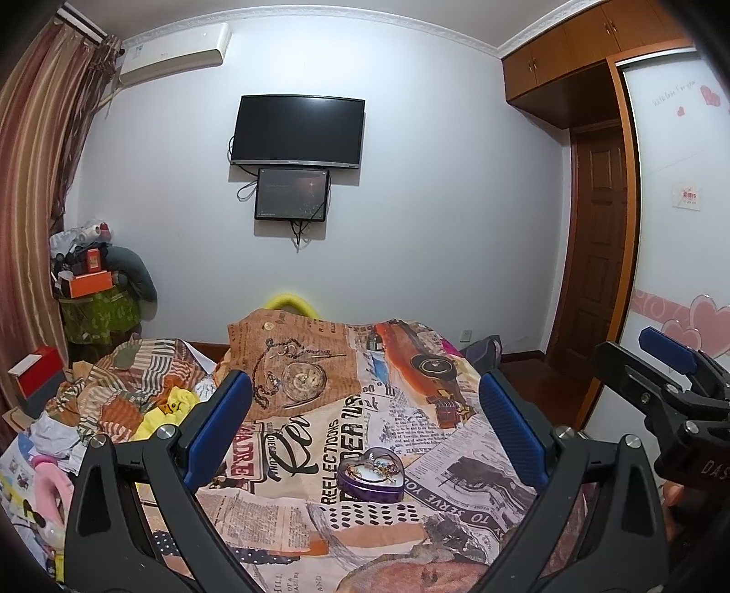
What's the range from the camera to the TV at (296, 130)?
~4.3 feet.
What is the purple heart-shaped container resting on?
It is resting on the bed's newspaper-print cover.
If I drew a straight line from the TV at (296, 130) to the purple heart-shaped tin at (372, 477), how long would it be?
~5.1 feet.
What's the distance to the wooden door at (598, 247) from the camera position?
~4.9 feet.
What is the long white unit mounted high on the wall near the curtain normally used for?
Cooling
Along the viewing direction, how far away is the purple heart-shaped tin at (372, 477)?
~1.1 feet.
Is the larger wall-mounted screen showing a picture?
No, it is dark.
